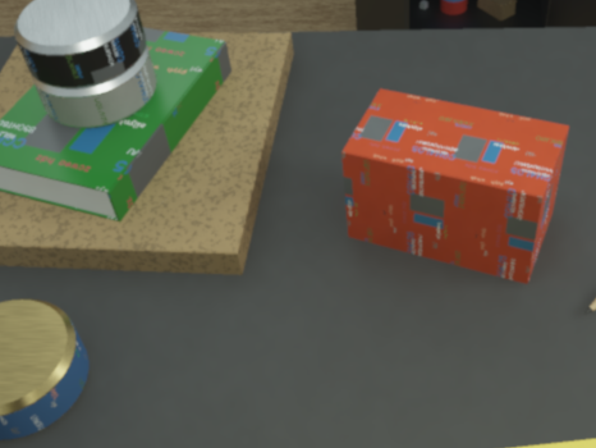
<question>Verify: the can at 81,36 has smaller depth from the camera than the spot at pixel 229,108.</question>
<answer>Yes</answer>
<question>Where along the depth axis is the spot at pixel 45,36, counting from the camera? Reply in plain English.</question>
<answer>About 0.549 m from the camera.</answer>
<question>Find the real distance, not the image one, between the box at 453,182 and the spot at pixel 45,36. Reply in plain English.</question>
<answer>Close to 0.286 m.</answer>
<question>Camera distance of the box at 453,182? Reply in plain English.</question>
<answer>Its depth is about 0.483 m.</answer>
<question>Depth estimate for the spot at pixel 151,4, please. Reply in plain English.</question>
<answer>The depth is 2.583 m.</answer>
